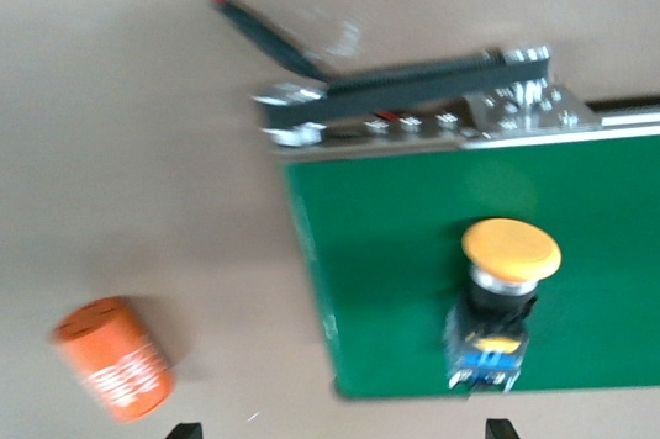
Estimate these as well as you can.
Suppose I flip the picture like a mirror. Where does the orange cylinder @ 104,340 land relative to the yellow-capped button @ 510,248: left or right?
right

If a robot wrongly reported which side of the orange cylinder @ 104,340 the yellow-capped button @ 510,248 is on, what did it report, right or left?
left

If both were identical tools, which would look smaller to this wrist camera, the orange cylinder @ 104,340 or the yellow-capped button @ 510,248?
the orange cylinder

